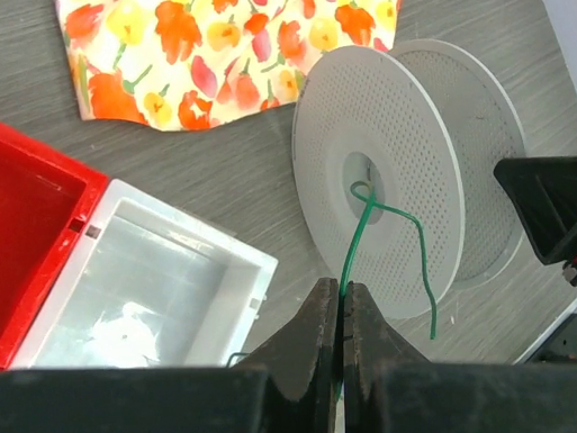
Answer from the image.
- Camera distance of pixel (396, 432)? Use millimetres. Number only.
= 31
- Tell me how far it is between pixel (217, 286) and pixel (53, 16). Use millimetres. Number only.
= 234
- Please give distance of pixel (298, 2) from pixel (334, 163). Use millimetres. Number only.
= 173
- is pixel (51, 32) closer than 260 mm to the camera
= no
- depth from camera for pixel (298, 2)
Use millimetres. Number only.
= 443
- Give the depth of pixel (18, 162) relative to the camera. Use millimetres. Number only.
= 320
